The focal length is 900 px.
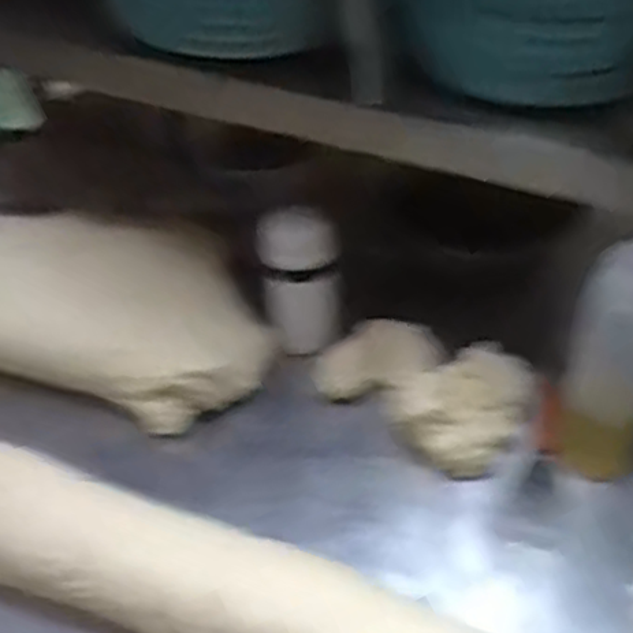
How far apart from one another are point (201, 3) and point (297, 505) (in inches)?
17.81

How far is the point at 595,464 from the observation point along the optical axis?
87.5cm

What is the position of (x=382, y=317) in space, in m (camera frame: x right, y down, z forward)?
(0.074, 0.004, 1.013)

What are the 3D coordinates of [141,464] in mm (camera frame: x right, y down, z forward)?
(-174, 149, 910)

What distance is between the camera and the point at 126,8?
0.893 metres

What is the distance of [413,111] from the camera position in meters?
0.882

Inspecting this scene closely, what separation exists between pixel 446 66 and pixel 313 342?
326mm

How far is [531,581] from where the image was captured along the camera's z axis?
782 millimetres

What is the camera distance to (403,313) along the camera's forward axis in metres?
1.019

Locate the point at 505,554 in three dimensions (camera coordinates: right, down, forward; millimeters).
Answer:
(175, 220, 805)

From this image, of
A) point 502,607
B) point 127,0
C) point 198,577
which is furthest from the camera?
point 127,0

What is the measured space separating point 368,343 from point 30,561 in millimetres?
413

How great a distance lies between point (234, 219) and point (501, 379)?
37.4cm

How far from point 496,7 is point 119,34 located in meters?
0.363

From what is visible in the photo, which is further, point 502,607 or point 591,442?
point 591,442

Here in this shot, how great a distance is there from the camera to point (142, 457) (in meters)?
0.920

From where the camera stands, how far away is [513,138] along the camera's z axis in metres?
0.882

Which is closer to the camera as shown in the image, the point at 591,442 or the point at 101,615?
the point at 101,615

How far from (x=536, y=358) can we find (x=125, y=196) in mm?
522

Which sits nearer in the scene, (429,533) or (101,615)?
(101,615)

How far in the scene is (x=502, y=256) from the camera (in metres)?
0.976

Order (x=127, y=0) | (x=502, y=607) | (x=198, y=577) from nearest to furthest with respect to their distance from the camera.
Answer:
(x=198, y=577)
(x=502, y=607)
(x=127, y=0)

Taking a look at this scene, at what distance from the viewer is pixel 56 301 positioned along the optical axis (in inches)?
41.77
